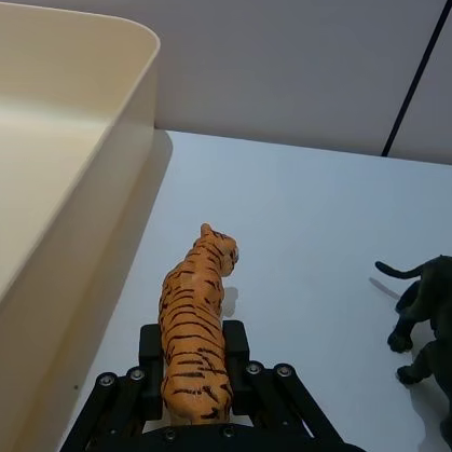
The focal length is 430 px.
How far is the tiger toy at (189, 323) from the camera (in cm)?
16.6
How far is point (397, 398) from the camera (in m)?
0.187
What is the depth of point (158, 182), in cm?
28.5
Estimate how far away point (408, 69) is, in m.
0.278
